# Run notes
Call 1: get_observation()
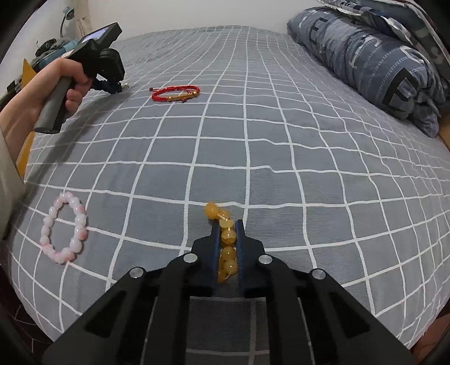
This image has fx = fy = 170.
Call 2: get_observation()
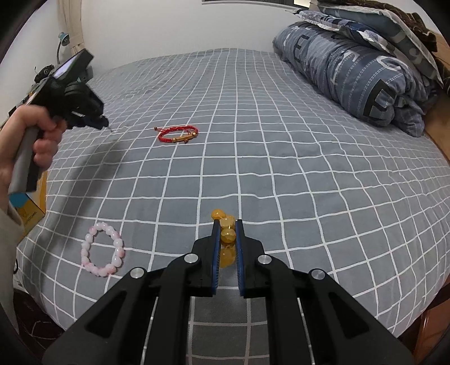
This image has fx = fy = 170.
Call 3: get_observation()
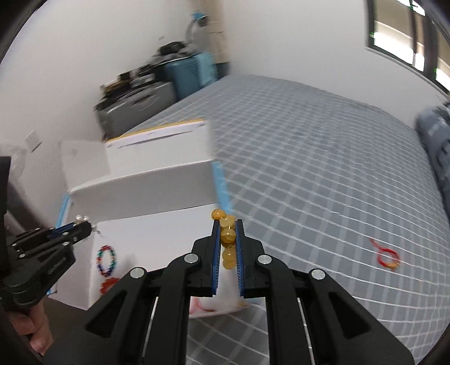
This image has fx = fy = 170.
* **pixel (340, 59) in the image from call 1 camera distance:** 0.37m
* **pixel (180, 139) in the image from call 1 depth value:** 0.17m
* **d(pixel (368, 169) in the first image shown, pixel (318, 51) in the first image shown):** 0.68m
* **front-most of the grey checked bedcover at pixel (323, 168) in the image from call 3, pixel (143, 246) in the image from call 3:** pixel (143, 246) in the image from call 3
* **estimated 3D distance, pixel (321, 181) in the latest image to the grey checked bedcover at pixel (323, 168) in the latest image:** 0.06m
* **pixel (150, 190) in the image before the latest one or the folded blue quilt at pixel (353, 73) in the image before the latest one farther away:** the folded blue quilt at pixel (353, 73) in the image before the latest one
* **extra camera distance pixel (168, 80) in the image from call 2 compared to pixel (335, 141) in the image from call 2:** 0.36m
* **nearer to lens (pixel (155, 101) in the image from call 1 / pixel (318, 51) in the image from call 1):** pixel (155, 101) in the image from call 1
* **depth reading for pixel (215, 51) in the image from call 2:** 0.86m
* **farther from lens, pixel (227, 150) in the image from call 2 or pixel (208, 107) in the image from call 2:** pixel (208, 107) in the image from call 2
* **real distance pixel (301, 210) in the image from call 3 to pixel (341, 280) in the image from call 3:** 0.18m
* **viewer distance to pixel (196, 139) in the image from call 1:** 0.17m
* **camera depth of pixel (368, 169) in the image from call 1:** 0.16m
